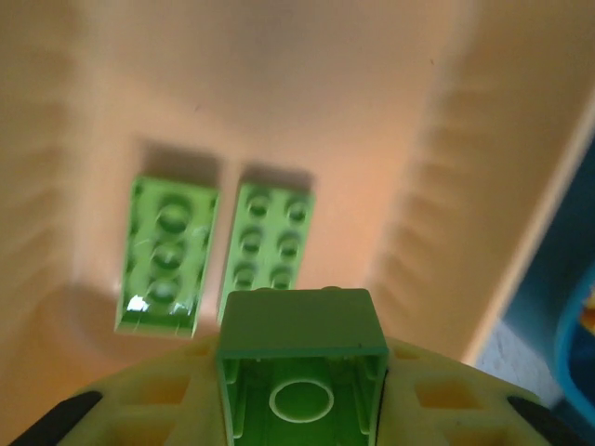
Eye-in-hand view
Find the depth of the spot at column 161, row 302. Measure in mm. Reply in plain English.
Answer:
In camera coordinates, the spot at column 161, row 302 has a depth of 150 millimeters.
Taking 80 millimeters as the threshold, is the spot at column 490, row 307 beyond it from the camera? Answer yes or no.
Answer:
yes
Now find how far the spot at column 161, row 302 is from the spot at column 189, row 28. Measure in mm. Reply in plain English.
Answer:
The estimated distance from the spot at column 161, row 302 to the spot at column 189, row 28 is 107 millimeters.
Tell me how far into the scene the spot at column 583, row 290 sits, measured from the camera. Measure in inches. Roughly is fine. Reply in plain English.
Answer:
The spot at column 583, row 290 sits 5 inches from the camera.
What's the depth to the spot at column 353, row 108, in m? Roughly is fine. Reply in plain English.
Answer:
The camera is separated from the spot at column 353, row 108 by 0.15 meters.
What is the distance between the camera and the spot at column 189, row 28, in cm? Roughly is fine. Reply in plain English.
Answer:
The estimated depth of the spot at column 189, row 28 from the camera is 13 centimeters.
